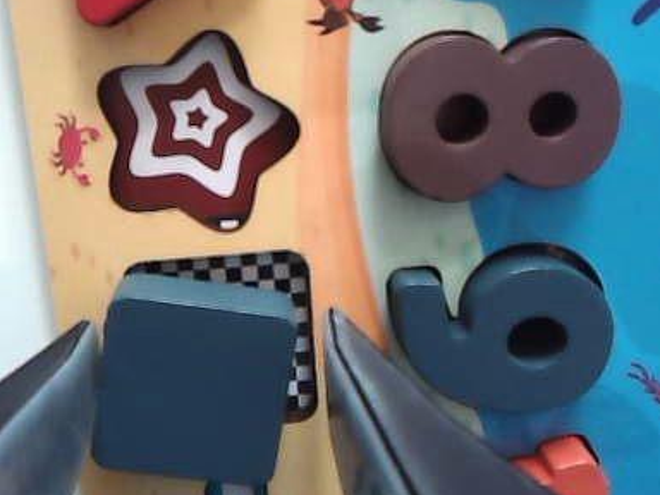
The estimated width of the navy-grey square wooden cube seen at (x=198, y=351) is 2.8 cm.
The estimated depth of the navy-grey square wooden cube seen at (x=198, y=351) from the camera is 11.6 cm.
